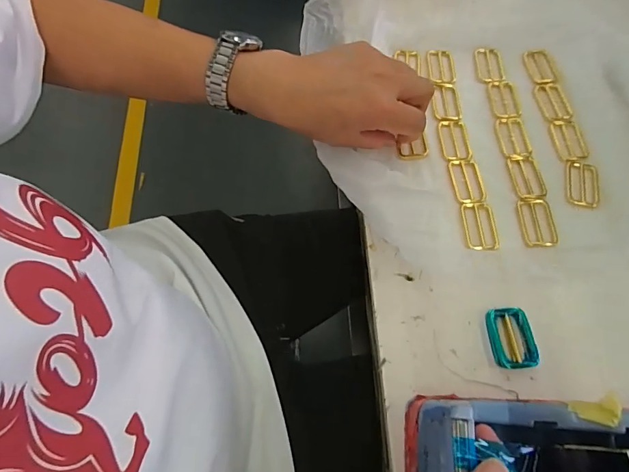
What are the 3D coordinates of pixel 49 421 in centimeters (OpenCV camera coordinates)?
(-13.0, 9.1, 20.3)

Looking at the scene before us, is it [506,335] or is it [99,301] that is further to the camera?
[506,335]

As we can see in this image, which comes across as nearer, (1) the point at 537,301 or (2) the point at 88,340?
(2) the point at 88,340

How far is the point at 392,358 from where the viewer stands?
0.349 metres

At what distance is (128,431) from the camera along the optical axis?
23.2 cm

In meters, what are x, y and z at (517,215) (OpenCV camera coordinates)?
(0.201, -0.021, 0.398)

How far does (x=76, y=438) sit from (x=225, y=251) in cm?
29.9

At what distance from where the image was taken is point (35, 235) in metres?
0.221

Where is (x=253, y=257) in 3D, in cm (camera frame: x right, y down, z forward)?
(-7.5, 2.7, 50.5)

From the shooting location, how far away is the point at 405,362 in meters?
0.347

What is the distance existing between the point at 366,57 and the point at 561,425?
0.314 meters

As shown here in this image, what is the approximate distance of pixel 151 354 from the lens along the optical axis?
10.62 inches

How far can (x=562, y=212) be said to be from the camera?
39.7 cm

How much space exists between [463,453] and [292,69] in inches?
12.54

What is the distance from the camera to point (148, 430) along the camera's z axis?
0.244 metres

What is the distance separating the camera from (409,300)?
1.208 feet

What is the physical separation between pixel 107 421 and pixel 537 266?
1.169ft

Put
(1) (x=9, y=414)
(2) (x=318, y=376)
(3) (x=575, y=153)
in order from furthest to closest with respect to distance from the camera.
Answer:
(2) (x=318, y=376)
(3) (x=575, y=153)
(1) (x=9, y=414)

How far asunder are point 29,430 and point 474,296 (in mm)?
328

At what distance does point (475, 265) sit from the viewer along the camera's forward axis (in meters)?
0.372

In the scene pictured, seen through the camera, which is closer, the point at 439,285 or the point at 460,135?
the point at 439,285

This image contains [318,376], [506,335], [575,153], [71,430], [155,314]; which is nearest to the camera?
[71,430]

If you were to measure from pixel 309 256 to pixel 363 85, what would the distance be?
0.250 meters
